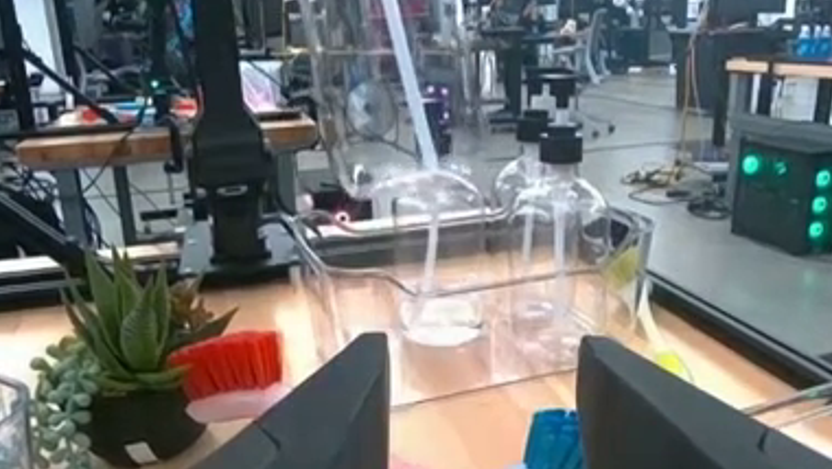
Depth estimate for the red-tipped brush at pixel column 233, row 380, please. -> It's roughly 0.394 m from the lens.
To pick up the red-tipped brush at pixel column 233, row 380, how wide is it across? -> Just about 0.056 m.
